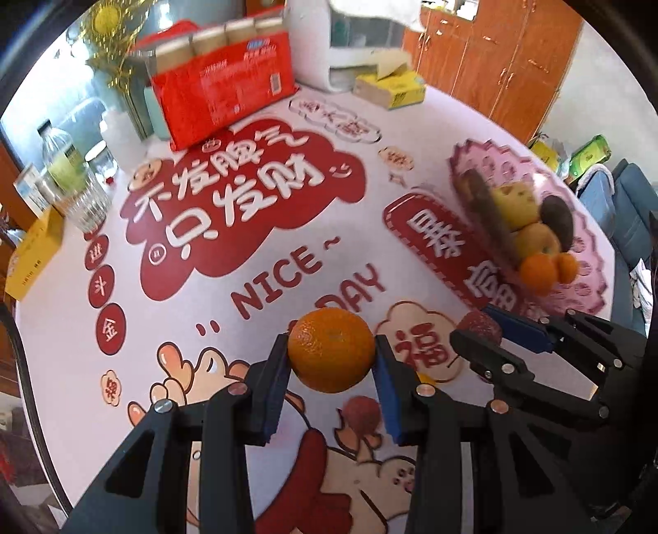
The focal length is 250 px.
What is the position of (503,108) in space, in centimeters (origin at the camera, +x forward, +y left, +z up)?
(111.0, -120.5, 116.8)

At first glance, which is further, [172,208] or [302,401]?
[172,208]

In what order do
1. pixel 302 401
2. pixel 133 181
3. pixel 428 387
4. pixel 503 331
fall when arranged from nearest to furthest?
pixel 428 387
pixel 503 331
pixel 302 401
pixel 133 181

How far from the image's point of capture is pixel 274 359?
0.096 metres

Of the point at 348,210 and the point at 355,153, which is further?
the point at 355,153

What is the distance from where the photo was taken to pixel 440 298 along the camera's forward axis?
23.4cm

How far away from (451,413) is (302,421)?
0.151 m

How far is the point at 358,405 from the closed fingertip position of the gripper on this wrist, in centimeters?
7.4

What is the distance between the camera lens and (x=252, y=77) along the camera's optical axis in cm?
32.3

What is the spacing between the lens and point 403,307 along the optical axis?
22.9 centimetres

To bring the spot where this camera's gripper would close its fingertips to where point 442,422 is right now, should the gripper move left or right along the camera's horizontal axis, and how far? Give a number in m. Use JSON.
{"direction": "right", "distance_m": 0.034}

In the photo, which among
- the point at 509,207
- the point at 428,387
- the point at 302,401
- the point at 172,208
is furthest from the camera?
the point at 172,208

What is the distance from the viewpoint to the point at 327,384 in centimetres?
10.2

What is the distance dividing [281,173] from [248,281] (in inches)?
6.16

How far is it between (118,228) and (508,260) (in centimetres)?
49.0

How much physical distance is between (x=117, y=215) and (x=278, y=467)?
0.390 m

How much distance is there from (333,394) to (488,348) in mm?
128

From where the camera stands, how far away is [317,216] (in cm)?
27.4

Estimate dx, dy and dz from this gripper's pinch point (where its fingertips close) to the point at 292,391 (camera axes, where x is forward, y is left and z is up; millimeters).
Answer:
(62, 29, -58)

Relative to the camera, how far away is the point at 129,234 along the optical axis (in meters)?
0.259

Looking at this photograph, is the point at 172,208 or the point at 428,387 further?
the point at 172,208

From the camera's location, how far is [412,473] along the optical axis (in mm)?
159

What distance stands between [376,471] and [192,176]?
0.413 metres

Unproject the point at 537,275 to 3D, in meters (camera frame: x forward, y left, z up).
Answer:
(0.182, -0.203, 0.003)

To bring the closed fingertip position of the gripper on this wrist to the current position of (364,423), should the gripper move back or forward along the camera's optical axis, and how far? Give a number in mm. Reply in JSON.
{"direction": "forward", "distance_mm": 32}

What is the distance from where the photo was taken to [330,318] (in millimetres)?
107

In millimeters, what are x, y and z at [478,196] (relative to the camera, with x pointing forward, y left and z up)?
(215, -154, 84)
